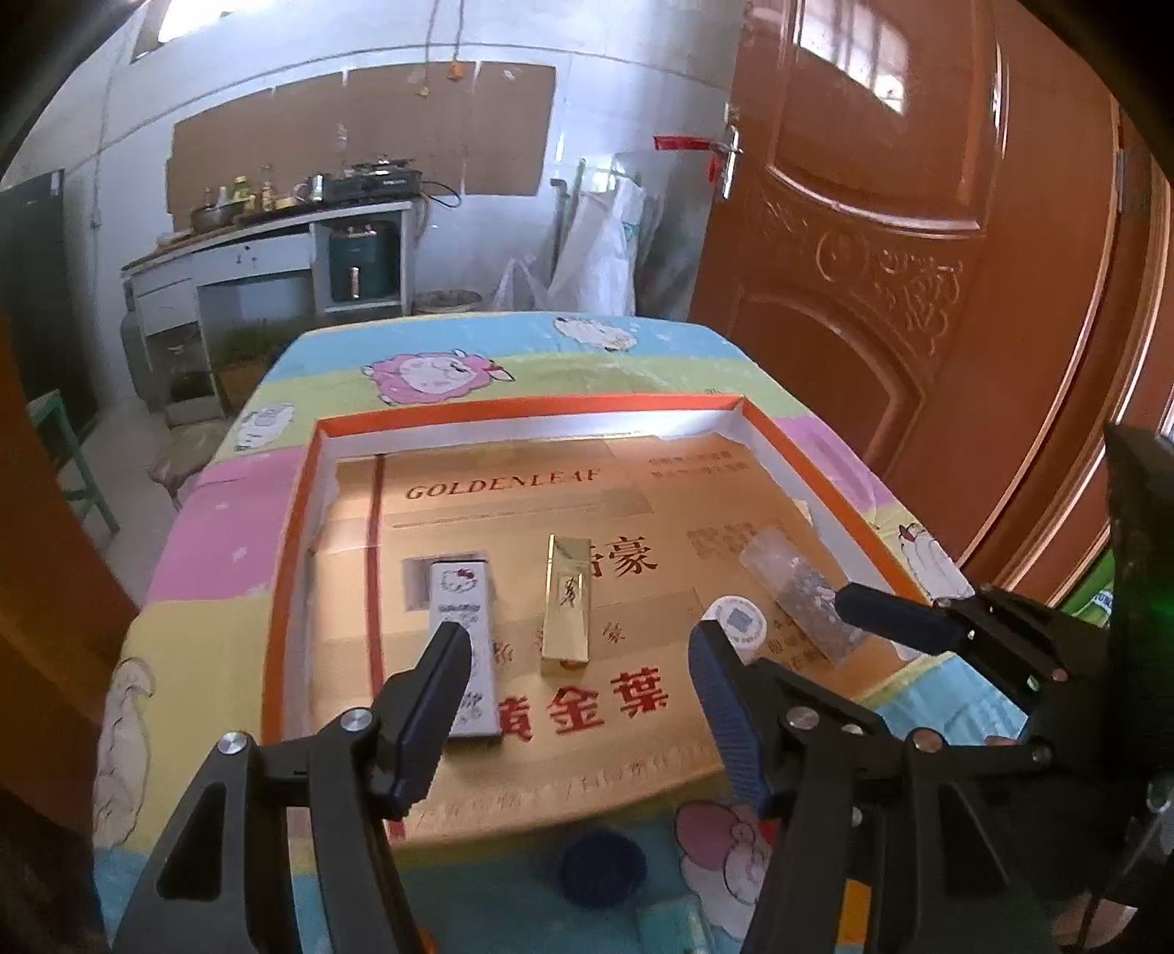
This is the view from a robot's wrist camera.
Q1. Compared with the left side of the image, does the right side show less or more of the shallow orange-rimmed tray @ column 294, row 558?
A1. less

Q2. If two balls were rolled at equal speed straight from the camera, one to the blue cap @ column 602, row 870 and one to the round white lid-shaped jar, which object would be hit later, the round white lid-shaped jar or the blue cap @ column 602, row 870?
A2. the round white lid-shaped jar

